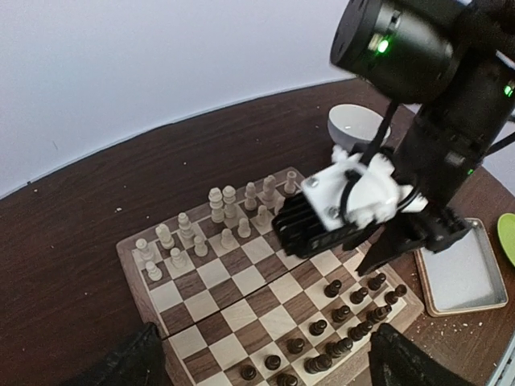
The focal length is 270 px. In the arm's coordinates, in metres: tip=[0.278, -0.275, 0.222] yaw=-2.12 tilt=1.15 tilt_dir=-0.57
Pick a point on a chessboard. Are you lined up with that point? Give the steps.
Chessboard: at (229, 309)
Where the gripper would land if lowered vertically: (258, 376)
Gap right in the image ≈ -0.033 m
Gap up in the image ≈ 0.073 m
Image right, in the arm's axes = (cos(yaw), sin(yaw)) = (cos(-2.12), sin(-2.12)) = (-0.522, -0.853)
Image up, in the arm's axes = (-sin(yaw), cos(yaw)) = (0.853, -0.522)
Move = gap right × image right + gap up × image up = -0.033 × (-0.522, -0.853) + 0.073 × (0.853, -0.522) = (0.079, -0.010) m
Target = tip + move = (0.278, -0.275) + (0.079, -0.010) = (0.357, -0.285) m
Length of the move = √(0.079² + (-0.010)²) = 0.080 m
Lined up (within 0.02 m)? 0.080 ≥ 0.02, so no
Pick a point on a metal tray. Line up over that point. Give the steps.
Metal tray: at (460, 277)
Where the gripper would land if lowered vertically: (258, 376)
Gap right in the image ≈ 0.307 m
Gap up in the image ≈ 0.113 m
Image right, in the arm's axes = (cos(yaw), sin(yaw)) = (cos(-2.12), sin(-2.12)) = (-0.522, -0.853)
Image up, in the arm's axes = (-sin(yaw), cos(yaw)) = (0.853, -0.522)
Move = gap right × image right + gap up × image up = 0.307 × (-0.522, -0.853) + 0.113 × (0.853, -0.522) = (-0.064, -0.321) m
Target = tip + move = (0.278, -0.275) + (-0.064, -0.321) = (0.214, -0.596) m
Length of the move = √((-0.064)² + (-0.321)²) = 0.327 m
Lined up before the move (within 0.02 m)? 0.327 ≥ 0.02, so no
